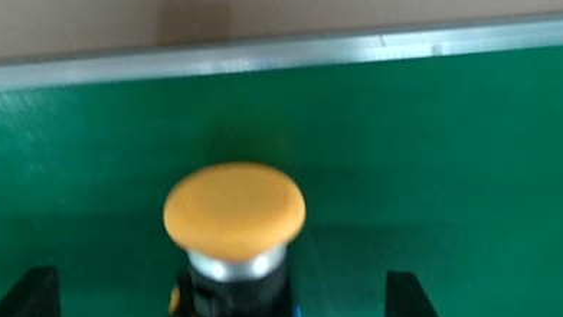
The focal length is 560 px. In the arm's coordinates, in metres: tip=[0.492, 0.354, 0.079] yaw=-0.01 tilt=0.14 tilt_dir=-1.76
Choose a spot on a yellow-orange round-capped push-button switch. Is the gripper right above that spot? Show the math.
Yellow-orange round-capped push-button switch: at (232, 277)
Where the gripper would land: (229, 267)
Error right in the image ≈ 0.001 m
Error up in the image ≈ -0.004 m
Image right, in the arm's axes = (cos(yaw), sin(yaw)) = (cos(-0.01), sin(-0.01)) = (1.000, -0.010)
Image up, in the arm's axes = (-sin(yaw), cos(yaw)) = (0.010, 1.000)
Move = error right × image right + error up × image up = 0.001 × (1.000, -0.010) + (-0.004) × (0.010, 1.000) = (0.001, -0.004) m
Goal = tip + move = (0.492, 0.354) + (0.001, -0.004) = (0.493, 0.350) m
Length of the move = √(0.001² + (-0.004)²) = 0.004 m
Lined up (within 0.02 m)? 0.004 < 0.02, so yes
